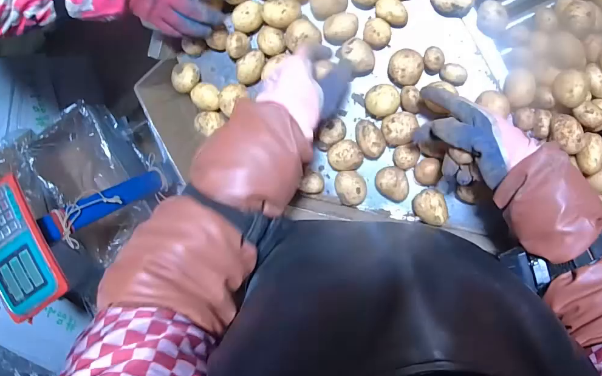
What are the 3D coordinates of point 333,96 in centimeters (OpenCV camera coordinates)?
(3.6, -10.4, 41.4)

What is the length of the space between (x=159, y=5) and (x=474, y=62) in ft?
1.454

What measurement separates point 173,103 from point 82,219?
33.5 cm

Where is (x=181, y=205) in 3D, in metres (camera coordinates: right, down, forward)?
(-0.113, 0.017, 0.339)

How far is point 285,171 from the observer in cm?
36.7

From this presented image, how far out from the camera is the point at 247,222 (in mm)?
372

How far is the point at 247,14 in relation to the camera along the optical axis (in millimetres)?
495

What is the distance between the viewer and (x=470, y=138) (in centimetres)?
35.7

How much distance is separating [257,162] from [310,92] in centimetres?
10.3

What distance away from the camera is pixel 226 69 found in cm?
57.2

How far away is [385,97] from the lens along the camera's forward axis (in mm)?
476

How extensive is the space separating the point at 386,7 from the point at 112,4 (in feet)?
1.206

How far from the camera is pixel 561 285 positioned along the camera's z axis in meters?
0.297

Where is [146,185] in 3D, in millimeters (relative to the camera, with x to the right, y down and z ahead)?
(-431, -4, 980)

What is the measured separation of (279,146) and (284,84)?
0.087 meters

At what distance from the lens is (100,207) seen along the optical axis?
2.574 feet

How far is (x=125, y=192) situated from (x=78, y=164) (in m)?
0.256

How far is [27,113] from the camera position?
1.121 metres
